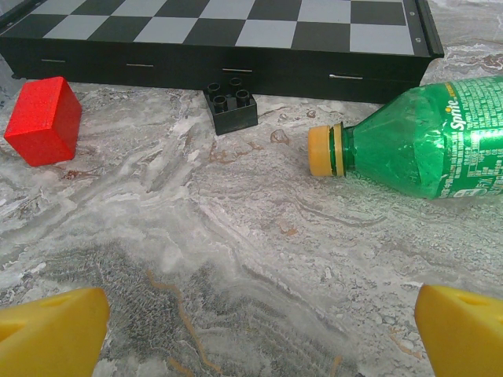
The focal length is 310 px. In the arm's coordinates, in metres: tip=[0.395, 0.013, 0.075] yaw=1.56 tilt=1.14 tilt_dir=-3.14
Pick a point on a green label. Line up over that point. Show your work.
Green label: at (472, 109)
Spot straight below the gripper: (264, 349)
Error right in the picture ≈ 0.097 m
Error up in the picture ≈ 0.084 m
Picture right, in the arm's axes = (cos(yaw), sin(yaw)) = (cos(1.56), sin(1.56)) = (0.011, 1.000)
Picture up, in the arm's axes = (-sin(yaw), cos(yaw)) = (-1.000, 0.011)
Move = error right * picture right + error up * picture up = 0.097 * (0.011, 1.000) + 0.084 * (-1.000, 0.011) = (-0.083, 0.098) m
Goal = tip + move = (0.395, 0.013) + (-0.083, 0.098) = (0.312, 0.111) m
Distance to move = sqrt((-0.083)^2 + 0.098^2) = 0.128 m
Lined up before moving (within 0.02 m)? 0.128 >= 0.02, so no
